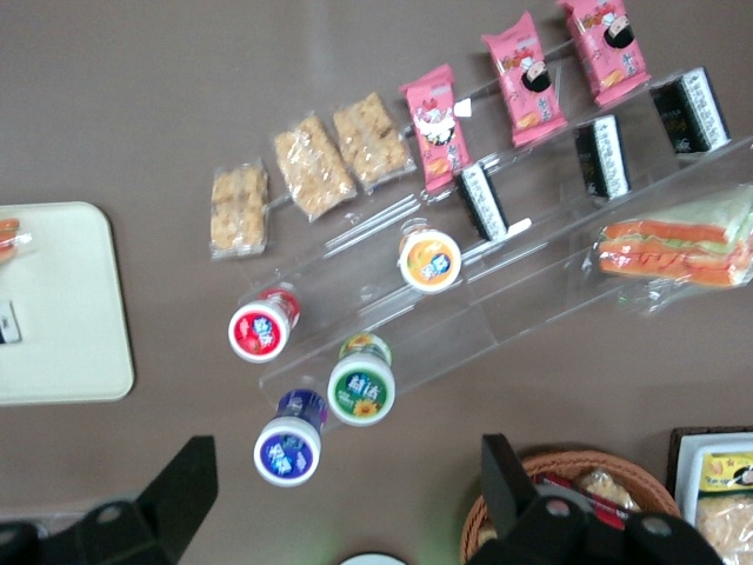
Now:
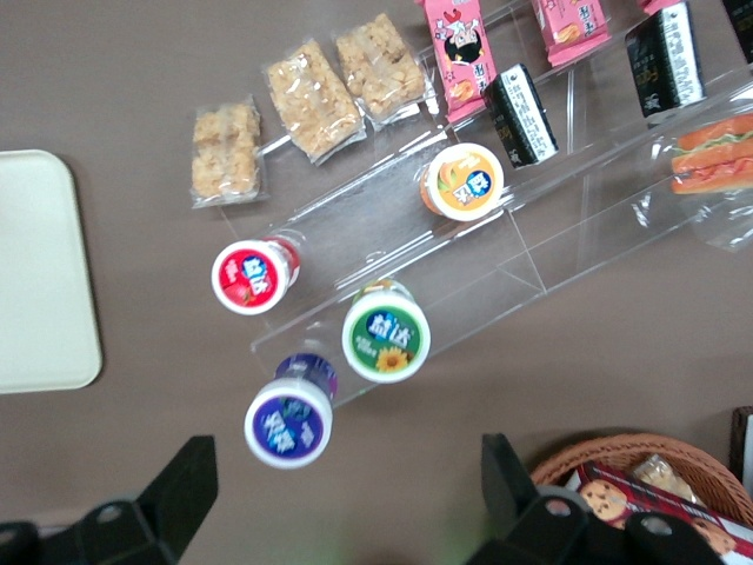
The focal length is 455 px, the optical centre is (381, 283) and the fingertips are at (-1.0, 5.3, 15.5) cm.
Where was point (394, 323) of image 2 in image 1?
[367, 382]
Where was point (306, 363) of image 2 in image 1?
[302, 400]
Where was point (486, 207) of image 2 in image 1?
[447, 282]
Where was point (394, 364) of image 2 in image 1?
[367, 411]
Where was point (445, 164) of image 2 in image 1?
[414, 247]
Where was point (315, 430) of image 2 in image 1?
[307, 457]
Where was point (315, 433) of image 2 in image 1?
[307, 460]
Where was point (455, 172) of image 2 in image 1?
[422, 254]
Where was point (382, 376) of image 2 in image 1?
[358, 419]
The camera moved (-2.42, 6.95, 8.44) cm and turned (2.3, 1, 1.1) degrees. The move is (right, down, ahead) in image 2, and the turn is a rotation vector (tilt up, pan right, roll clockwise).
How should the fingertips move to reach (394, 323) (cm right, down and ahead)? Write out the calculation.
In image 1: (367, 382)
Lens distortion: small
With the camera's turn undone = (367, 382) rotated by (-2.3, -1, -1.1) degrees = (361, 402)
Parallax in y = 402 − 323 = 79 px
Pixels from centre = 402 − 283 = 119 px
Depth = (focal length × move down − pixels from centre × move ahead) ÷ parallax = (455 × 6.95 − 119 × 8.44) ÷ 79 = (3162.25 − 1004.36) ÷ 79 = 2157.89 ÷ 79 = 27.3 cm
Right of the camera = (x − centre x) × depth ÷ focal length = (394 − 381) × 27.3 ÷ 455 = 0.8 cm
Down from the camera = (y − centre y) × depth ÷ focal length = (323 − 283) × 27.3 ÷ 455 = 2.4 cm
From the fingertips = (right, down, depth) − fingertips = (0.8, 2.4, 27.3) − (-1.0, 5.3, 15.5) = (1.8, -2.9, 11.8) cm
Between the fingers? no
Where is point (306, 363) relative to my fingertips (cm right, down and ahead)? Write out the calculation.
In image 1: (302, 400)
Lens distortion: small
With the camera's turn undone = (302, 400) rotated by (-2.3, -1, -1.1) degrees = (295, 422)
Parallax in y = 422 − 363 = 59 px
Pixels from centre = 422 − 283 = 139 px
Depth = (focal length × move down − pixels from centre × move ahead) ÷ parallax = (455 × 6.95 − 139 × 8.44) ÷ 59 = (3162.25 − 1173.16) ÷ 59 = 1989.09 ÷ 59 = 33.7 cm
Right of the camera = (x − centre x) × depth ÷ focal length = (306 − 381) × 33.7 ÷ 455 = -5.6 cm
Down from the camera = (y − centre y) × depth ÷ focal length = (363 − 283) × 33.7 ÷ 455 = 5.9 cm
From the fingertips = (right, down, depth) − fingertips = (-5.6, 5.9, 33.7) − (-1.0, 5.3, 15.5) = (-4.6, 0.6, 18.2) cm
Between the fingers? no
